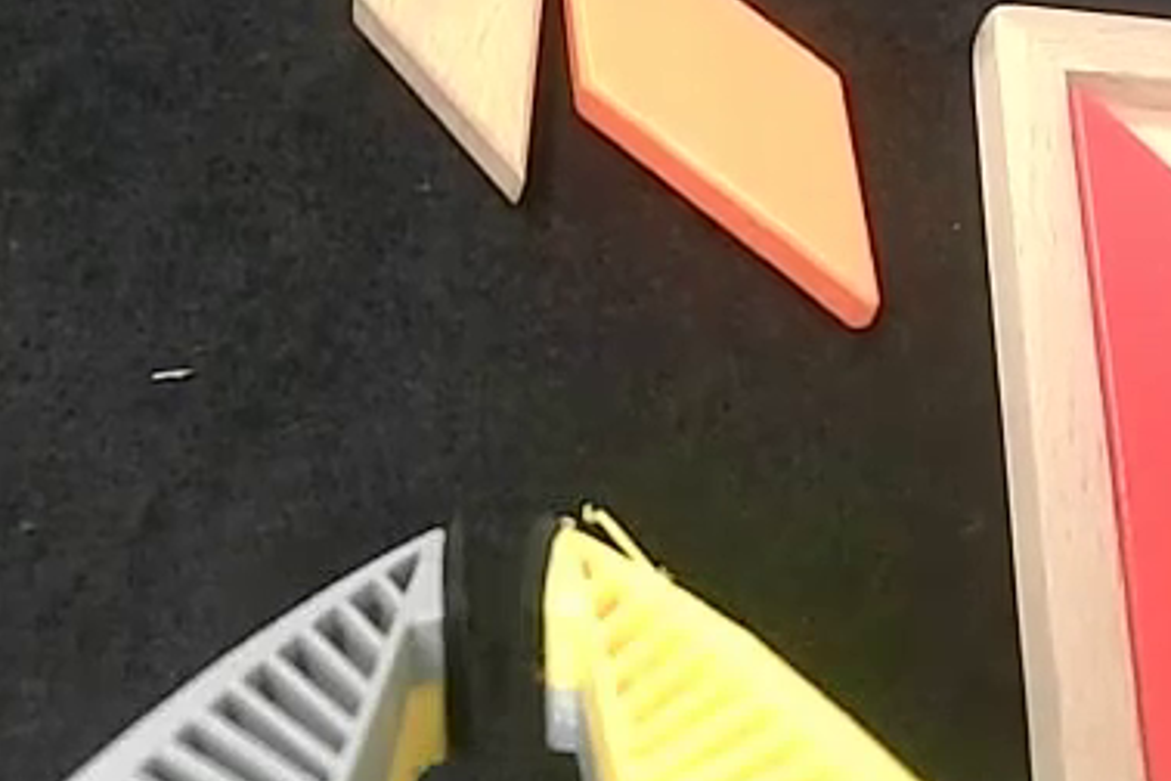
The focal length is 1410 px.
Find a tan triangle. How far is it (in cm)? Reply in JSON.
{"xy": [466, 26], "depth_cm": 18.9}
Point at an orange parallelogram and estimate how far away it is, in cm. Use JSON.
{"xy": [720, 91], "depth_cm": 18.5}
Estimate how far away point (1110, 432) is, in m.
0.177
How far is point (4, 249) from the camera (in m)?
0.177
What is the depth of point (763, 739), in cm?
11.0
